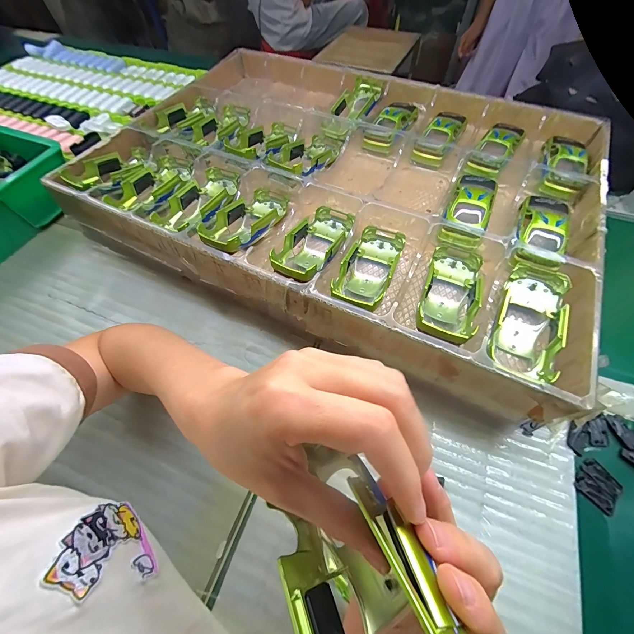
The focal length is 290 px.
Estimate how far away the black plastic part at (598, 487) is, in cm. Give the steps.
Opposite edges: (576, 467), (617, 502)
Real size ≈ 5.0 cm
Apparent size = √((617 − 576)² + (502 − 467)²) = 54 px
Depth = focal length × real size ÷ apparent size = 290 × 5.0 ÷ 54 = 26.9 cm
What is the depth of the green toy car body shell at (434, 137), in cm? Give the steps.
Opposite edges: (454, 114), (420, 165)
Real size ≈ 9.7 cm
Apparent size = √((454 − 420)² + (165 − 114)²) = 61 px
Depth = focal length × real size ÷ apparent size = 290 × 9.7 ÷ 61 = 46.1 cm
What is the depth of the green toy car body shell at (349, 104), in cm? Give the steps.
Opposite edges: (374, 79), (327, 136)
Real size ≈ 12.4 cm
Apparent size = √((374 − 327)² + (136 − 79)²) = 74 px
Depth = focal length × real size ÷ apparent size = 290 × 12.4 ÷ 74 = 48.6 cm
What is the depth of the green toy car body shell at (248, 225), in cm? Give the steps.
Opposite edges: (209, 246), (284, 196)
Real size ≈ 11.3 cm
Apparent size = √((284 − 209)² + (246 − 196)²) = 90 px
Depth = focal length × real size ÷ apparent size = 290 × 11.3 ÷ 90 = 36.4 cm
